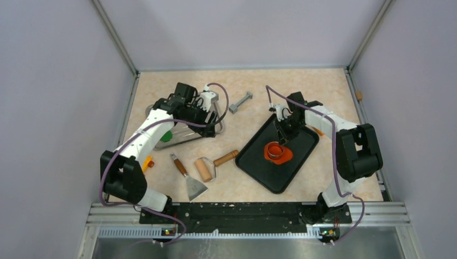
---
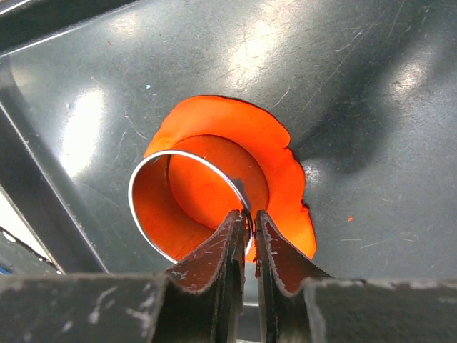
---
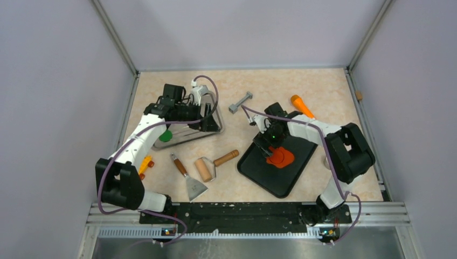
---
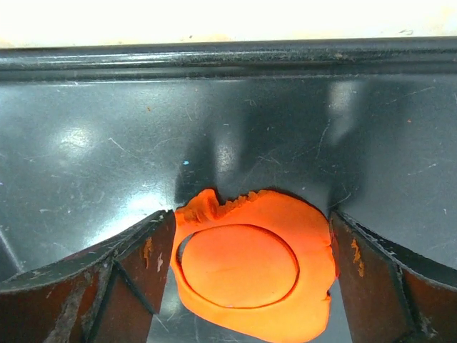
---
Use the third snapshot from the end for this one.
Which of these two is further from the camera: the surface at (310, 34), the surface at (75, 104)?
the surface at (75, 104)

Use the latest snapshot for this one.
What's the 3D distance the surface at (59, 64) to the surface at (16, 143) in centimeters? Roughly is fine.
5 cm

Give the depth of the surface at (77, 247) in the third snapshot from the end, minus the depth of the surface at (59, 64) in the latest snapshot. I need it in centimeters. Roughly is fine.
14 cm

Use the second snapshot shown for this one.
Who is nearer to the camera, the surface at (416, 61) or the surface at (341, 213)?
the surface at (416, 61)

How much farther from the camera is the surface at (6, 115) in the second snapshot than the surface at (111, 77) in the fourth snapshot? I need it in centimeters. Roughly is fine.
9 cm

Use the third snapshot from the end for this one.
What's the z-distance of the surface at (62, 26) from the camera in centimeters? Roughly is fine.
17 cm

